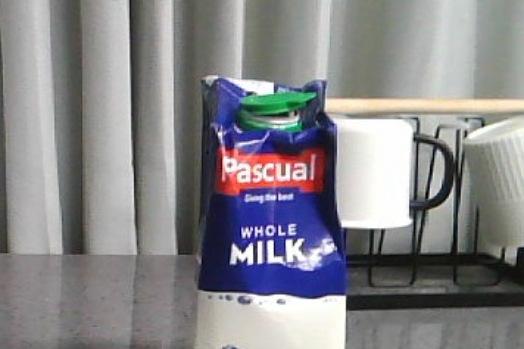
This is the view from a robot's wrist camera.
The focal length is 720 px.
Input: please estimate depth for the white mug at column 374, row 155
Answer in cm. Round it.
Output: Estimated at 59 cm.
